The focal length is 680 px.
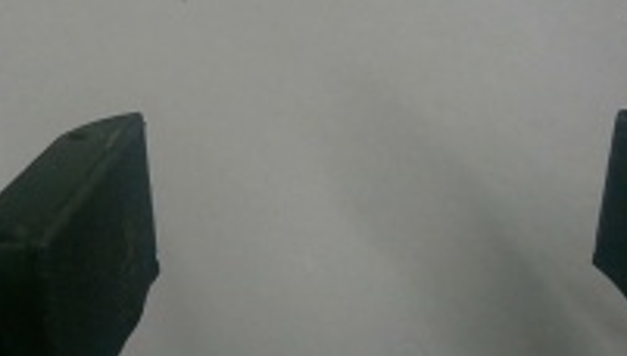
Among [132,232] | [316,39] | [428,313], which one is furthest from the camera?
[316,39]

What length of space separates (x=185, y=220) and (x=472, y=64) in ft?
0.248

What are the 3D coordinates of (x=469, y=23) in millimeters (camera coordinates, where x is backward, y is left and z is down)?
(-158, -37, -36)

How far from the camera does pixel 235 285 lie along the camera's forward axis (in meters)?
0.151

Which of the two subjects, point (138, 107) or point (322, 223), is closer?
point (322, 223)

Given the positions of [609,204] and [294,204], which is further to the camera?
[294,204]

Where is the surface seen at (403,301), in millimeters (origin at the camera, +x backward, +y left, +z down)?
(-141, -19, 26)

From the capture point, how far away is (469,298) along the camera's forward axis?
138 millimetres

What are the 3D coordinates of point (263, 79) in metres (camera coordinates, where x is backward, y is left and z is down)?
(-0.166, 0.012, -0.024)

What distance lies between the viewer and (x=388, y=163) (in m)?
0.151

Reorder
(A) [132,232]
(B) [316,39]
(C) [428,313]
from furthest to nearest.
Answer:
(B) [316,39] → (C) [428,313] → (A) [132,232]

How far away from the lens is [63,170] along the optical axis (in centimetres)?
8.6

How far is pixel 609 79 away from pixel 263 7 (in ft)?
0.279

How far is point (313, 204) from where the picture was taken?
0.153 meters

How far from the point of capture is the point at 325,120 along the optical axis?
0.159 metres

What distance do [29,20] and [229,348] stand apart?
11.1 cm

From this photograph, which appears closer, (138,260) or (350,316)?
(138,260)

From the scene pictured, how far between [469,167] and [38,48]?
0.121 m

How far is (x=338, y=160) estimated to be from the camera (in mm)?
155

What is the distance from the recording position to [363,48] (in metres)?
0.162

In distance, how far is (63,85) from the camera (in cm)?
18.1
